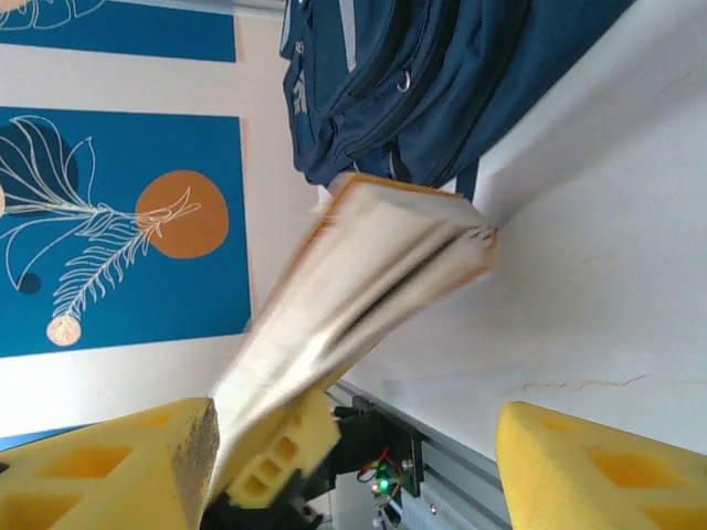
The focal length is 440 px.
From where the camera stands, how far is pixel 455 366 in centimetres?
37.5

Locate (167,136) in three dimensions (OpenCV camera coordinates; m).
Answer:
(-0.335, -0.234, 0.785)

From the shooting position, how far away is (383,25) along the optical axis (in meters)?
0.234

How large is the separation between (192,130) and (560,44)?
717 millimetres

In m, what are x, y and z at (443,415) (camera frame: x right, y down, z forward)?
(0.085, 0.139, 0.399)

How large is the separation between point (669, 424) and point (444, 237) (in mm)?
165

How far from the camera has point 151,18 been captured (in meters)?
0.793

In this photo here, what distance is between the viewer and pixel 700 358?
18.4 cm

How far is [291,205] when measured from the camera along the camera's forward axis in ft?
2.760

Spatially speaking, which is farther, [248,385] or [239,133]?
[239,133]

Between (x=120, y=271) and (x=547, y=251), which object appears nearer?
(x=547, y=251)

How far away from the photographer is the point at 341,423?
0.516m

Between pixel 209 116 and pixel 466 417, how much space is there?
0.706m

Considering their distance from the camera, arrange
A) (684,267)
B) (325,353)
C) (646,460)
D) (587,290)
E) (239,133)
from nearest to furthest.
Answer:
1. (646,460)
2. (325,353)
3. (684,267)
4. (587,290)
5. (239,133)

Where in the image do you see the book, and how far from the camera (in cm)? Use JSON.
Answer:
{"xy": [365, 276], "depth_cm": 12.4}

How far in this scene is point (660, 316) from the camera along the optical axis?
0.201 metres

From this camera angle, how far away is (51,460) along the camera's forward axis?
6.6cm

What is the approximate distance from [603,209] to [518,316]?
0.315 ft
